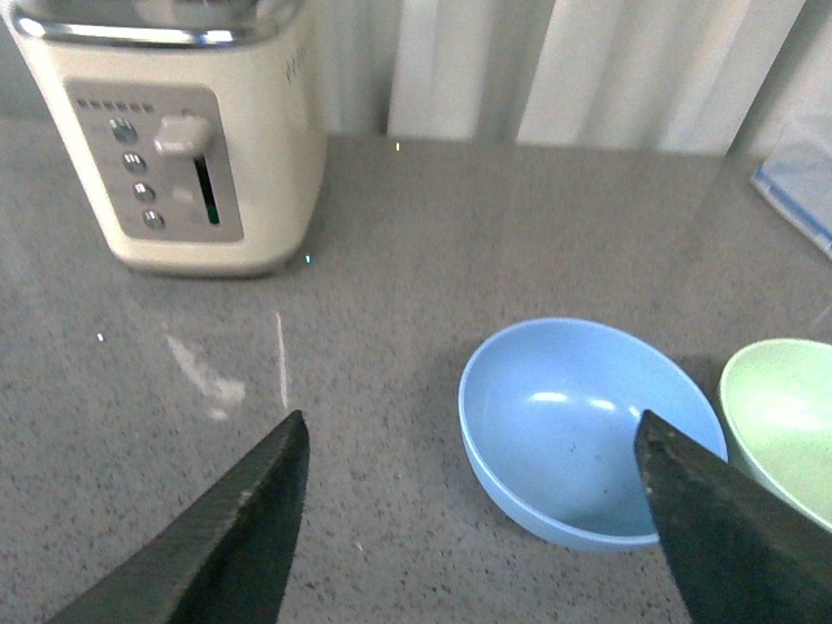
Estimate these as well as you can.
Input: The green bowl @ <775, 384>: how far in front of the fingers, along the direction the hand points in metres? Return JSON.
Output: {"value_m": 0.182}
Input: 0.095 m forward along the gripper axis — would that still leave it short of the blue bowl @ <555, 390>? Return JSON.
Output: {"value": true}
